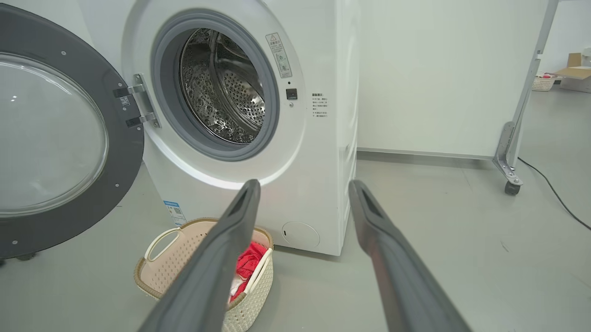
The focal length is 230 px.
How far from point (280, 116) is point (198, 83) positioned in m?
0.373

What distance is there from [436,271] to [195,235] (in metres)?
0.628

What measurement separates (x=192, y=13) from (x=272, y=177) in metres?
0.359

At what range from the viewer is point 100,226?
839mm

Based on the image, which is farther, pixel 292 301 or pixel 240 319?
pixel 292 301

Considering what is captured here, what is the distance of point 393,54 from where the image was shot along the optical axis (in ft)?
2.701

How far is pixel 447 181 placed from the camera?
2.922ft

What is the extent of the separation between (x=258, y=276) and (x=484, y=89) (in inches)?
37.58

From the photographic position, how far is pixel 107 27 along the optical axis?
46.3cm

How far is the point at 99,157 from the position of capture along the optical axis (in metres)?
0.471

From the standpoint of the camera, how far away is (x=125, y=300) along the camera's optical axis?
0.567 meters

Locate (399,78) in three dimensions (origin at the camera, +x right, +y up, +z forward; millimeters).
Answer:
(404, 329, 857)

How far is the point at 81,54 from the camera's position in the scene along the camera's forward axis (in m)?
0.424

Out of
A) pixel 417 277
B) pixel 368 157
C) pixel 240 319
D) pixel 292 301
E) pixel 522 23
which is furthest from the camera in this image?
pixel 368 157

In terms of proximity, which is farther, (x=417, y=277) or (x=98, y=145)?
(x=98, y=145)

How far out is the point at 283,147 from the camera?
0.496 m

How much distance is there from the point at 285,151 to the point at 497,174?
940 millimetres

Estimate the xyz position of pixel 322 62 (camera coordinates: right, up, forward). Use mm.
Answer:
(49, 169, 371)

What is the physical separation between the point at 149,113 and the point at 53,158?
213mm

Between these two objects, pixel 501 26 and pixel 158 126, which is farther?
pixel 501 26

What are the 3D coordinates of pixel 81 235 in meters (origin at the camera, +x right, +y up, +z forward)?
(-0.772, -0.259, 0.805)

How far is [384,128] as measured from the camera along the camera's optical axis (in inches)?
38.51

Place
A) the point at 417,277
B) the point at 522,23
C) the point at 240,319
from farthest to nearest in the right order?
the point at 522,23 > the point at 240,319 > the point at 417,277
